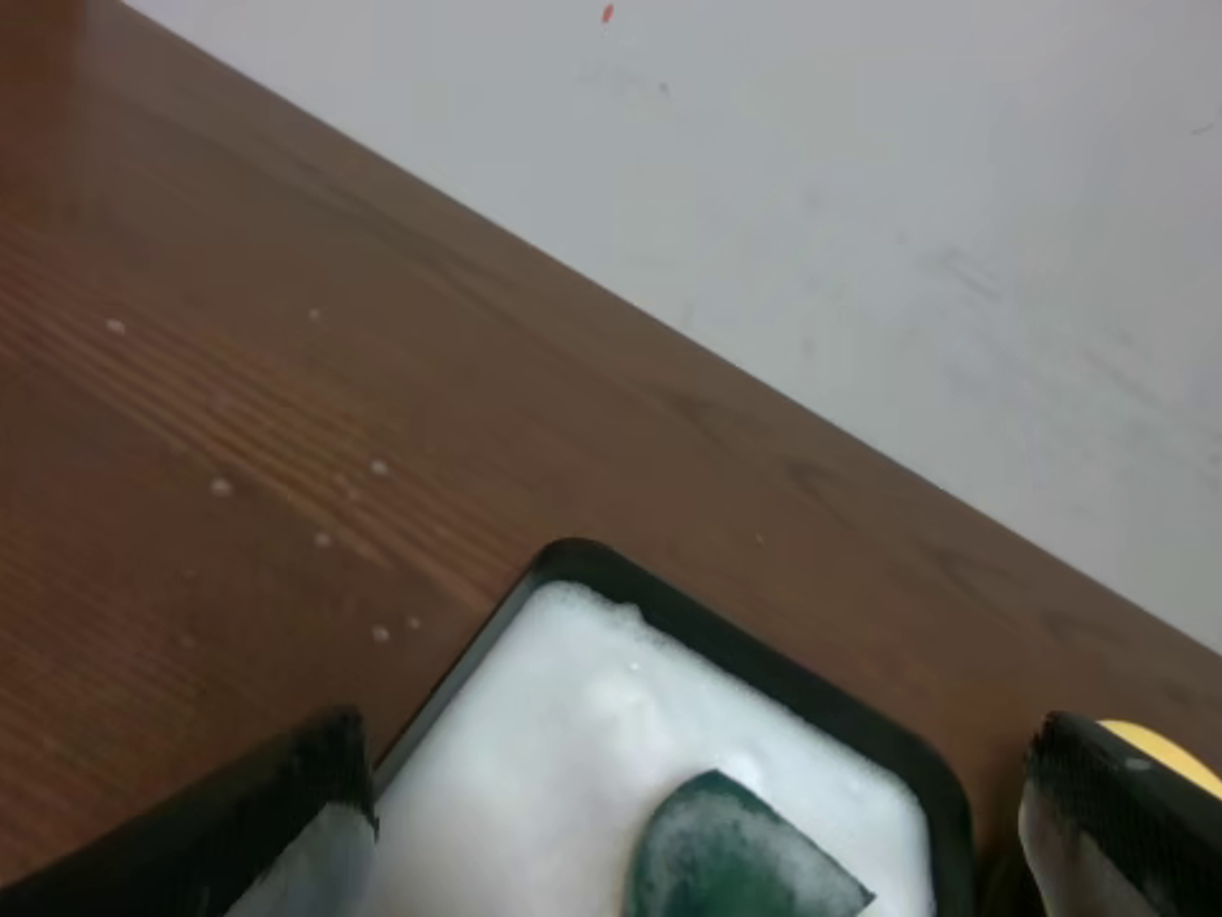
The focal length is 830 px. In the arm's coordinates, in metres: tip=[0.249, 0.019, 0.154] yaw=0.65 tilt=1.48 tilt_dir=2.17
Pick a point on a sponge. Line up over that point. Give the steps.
Sponge: pixel (734, 862)
Going straight down, the gripper lands: below the picture
Gap right in the picture ≈ 0.083 m
Gap up in the picture ≈ 0.083 m
Picture right, in the arm's axes = (cos(yaw), sin(yaw)) = (cos(0.65), sin(0.65)) = (0.796, 0.605)
Picture up, in the arm's axes = (-sin(yaw), cos(yaw)) = (-0.605, 0.796)
Move = gap right × picture right + gap up × picture up = 0.083 × (0.796, 0.605) + 0.083 × (-0.605, 0.796) = (0.016, 0.116) m
Target = tip + move = (0.249, 0.019) + (0.016, 0.116) = (0.265, 0.135) m
Distance to move = √(0.016² + 0.116²) = 0.117 m
Lined up to begin with (within 0.02 m)? 0.117 ≥ 0.02, so no
